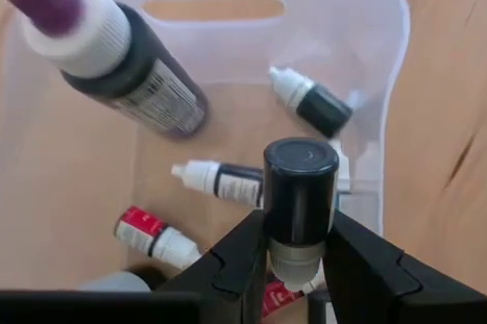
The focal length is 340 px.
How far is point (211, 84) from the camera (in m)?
0.196
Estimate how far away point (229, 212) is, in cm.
18.7
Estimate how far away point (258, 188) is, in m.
0.165
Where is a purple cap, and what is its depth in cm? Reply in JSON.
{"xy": [48, 1], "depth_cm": 8.9}
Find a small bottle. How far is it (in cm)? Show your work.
Location: (232, 181)
Endpoints: (215, 195), (221, 163)
Size in the image = sqrt((221 - 215)^2 + (195 - 163)^2) = 33 px
True size: about 1.6 cm
Depth = focal length * true size / size in the image = 340 * 1.6 / 33 = 16.5 cm
